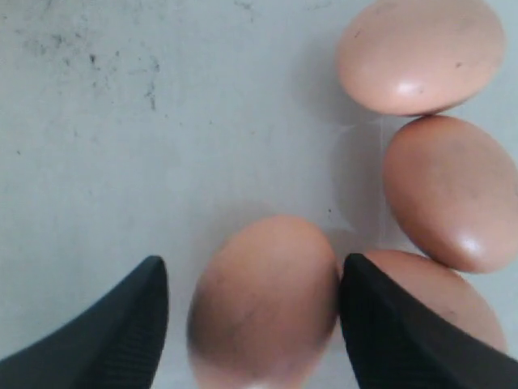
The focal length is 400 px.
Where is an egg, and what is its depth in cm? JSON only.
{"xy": [414, 57], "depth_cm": 12.0}
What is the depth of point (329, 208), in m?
0.157
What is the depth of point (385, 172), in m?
0.136
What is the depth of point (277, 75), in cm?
15.0
